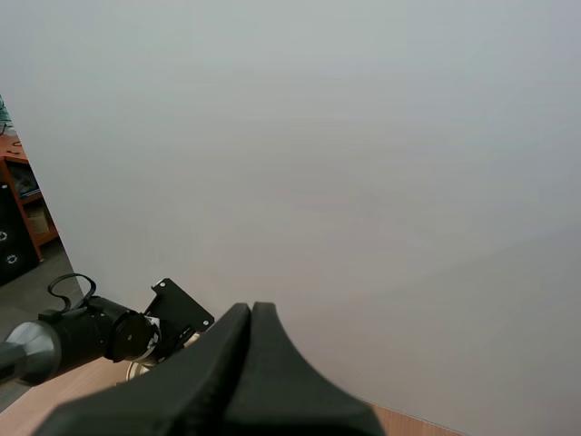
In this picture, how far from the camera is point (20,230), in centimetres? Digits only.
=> 207.7
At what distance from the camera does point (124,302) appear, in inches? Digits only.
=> 31.9
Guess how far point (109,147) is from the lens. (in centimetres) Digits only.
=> 59.0
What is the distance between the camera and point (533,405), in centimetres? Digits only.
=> 50.5
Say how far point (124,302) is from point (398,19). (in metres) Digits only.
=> 0.780
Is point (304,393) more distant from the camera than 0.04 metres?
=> Yes
